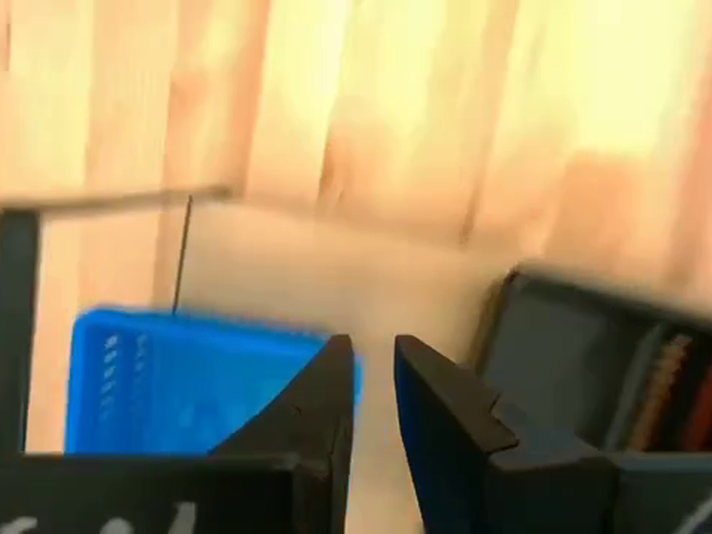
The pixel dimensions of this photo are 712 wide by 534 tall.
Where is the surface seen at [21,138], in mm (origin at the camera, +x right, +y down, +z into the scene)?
(-196, -75, 272)

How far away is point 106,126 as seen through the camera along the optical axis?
0.27m

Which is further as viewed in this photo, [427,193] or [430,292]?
[427,193]

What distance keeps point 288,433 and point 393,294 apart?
0.19m

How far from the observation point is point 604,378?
25.8 centimetres

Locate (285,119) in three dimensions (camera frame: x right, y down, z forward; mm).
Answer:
(-40, -84, 274)

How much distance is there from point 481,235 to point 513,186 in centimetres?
3.4

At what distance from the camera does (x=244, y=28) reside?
0.27 metres

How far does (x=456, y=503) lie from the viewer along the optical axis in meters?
0.07

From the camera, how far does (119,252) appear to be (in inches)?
11.22

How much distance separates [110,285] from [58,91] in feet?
0.38

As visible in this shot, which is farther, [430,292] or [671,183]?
[671,183]

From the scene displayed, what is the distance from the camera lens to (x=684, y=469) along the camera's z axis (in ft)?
0.12

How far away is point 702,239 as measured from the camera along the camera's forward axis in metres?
0.29

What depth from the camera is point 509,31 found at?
0.27 metres

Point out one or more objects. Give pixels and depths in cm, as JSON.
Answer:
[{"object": "black basket", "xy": [605, 364], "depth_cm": 25.6}]

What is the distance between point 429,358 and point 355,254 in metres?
0.15

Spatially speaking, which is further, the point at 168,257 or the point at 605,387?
the point at 168,257
